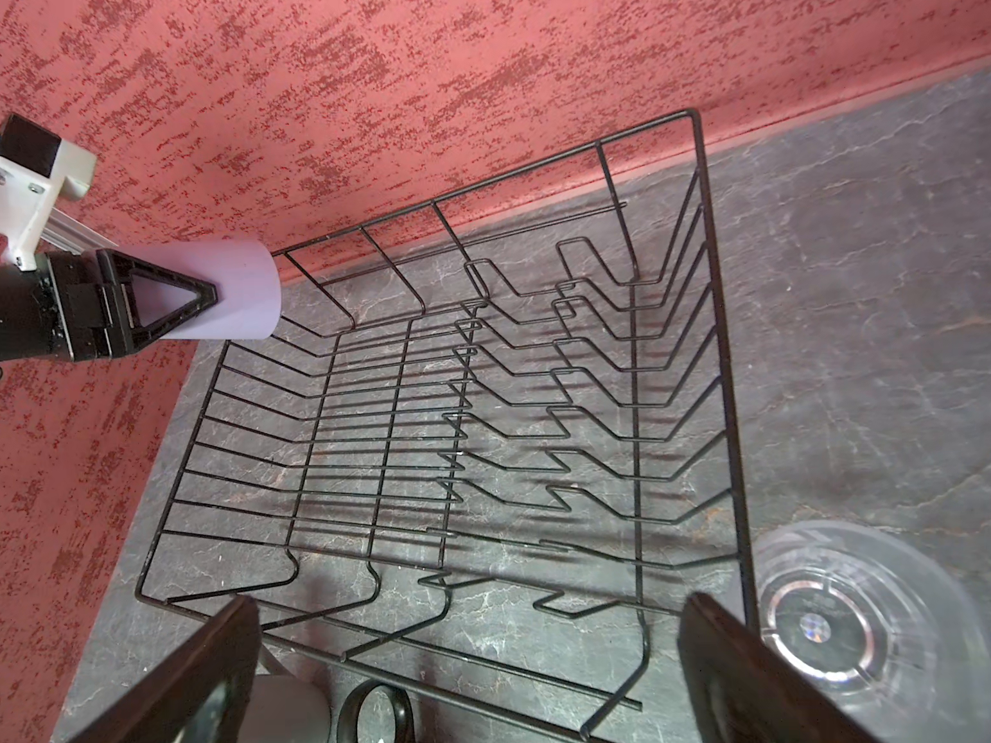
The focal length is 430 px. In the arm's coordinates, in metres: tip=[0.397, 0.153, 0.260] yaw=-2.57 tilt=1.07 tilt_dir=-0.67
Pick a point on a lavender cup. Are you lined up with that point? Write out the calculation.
Lavender cup: pixel (246, 287)
Spot straight below the gripper: (653, 630)
Gap right in the picture ~ -0.251 m
Gap up in the picture ~ 0.245 m
Picture right, in the arm's axes = (cos(yaw), sin(yaw)) = (cos(-2.57), sin(-2.57)) = (-0.841, -0.541)
Picture up, in the arm's axes = (-sin(yaw), cos(yaw)) = (0.541, -0.841)
Move = gap right * picture right + gap up * picture up = -0.251 * (-0.841, -0.541) + 0.245 * (0.541, -0.841) = (0.344, -0.070) m
Target = tip + move = (0.397, 0.153) + (0.344, -0.070) = (0.741, 0.083) m
Distance to move = sqrt(0.344**2 + (-0.070)**2) = 0.351 m
Lined up (within 0.02 m)? 0.351 >= 0.02, so no
